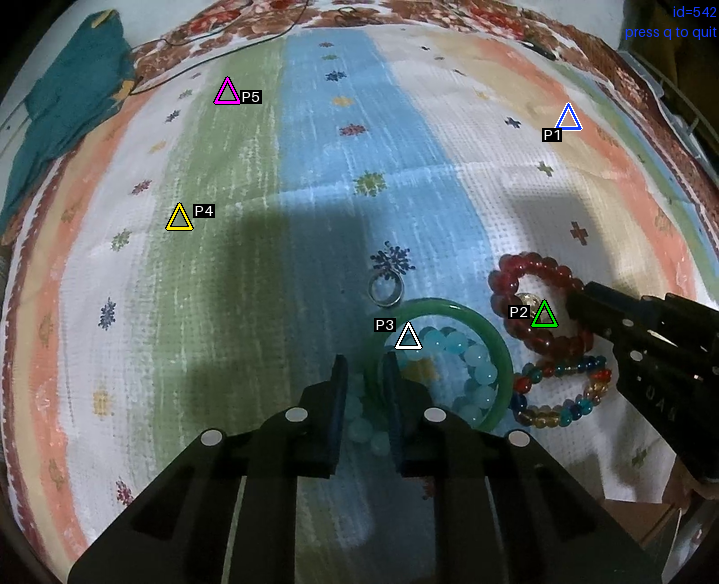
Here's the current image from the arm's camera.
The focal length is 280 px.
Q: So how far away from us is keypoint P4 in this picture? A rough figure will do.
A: Roughly 0.16 meters.
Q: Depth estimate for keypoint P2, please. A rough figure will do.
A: Roughly 0.13 meters.
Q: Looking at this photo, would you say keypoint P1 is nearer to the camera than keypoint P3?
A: No.
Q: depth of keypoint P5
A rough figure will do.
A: Roughly 0.22 meters.
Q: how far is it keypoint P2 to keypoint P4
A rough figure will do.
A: Roughly 0.24 meters.
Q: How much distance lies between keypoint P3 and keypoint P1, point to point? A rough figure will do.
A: Roughly 0.35 meters.
